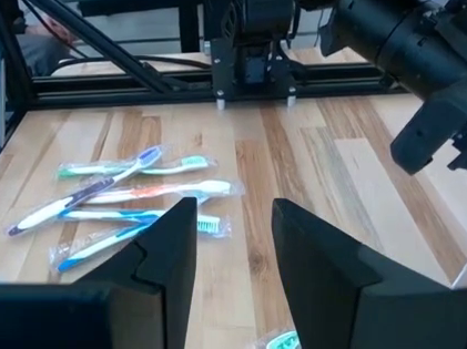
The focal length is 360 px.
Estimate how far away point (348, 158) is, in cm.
44.8
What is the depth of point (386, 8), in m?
0.248
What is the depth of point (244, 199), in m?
0.404
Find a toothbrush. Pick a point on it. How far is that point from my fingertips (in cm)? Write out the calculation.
Where the fingertips would meet: pixel (235, 212), depth: about 10.9 cm
Toothbrush: pixel (59, 206), depth: about 38.8 cm
Forward = object depth - fingertip depth = 38.8 - 10.9 = 27.9 cm
Right of the fingertips: about -16.4 cm
Down from the fingertips: about 4.2 cm
Distance = sqrt(forward^2 + right^2 + down^2) = sqrt(27.9^2 + (-16.4)^2 + 4.2^2) = 32.6 cm
